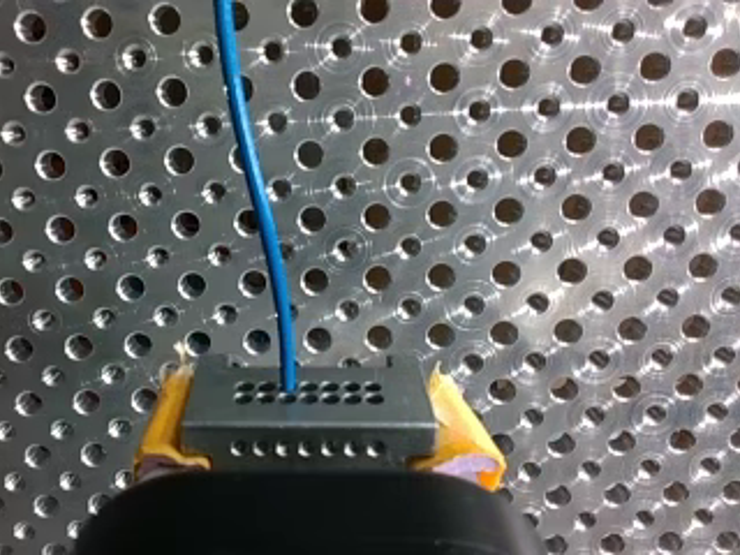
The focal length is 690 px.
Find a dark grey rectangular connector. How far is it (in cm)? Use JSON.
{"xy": [354, 422], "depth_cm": 11.1}
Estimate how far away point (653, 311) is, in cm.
22.2
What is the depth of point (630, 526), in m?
0.245
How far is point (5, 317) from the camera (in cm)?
23.1
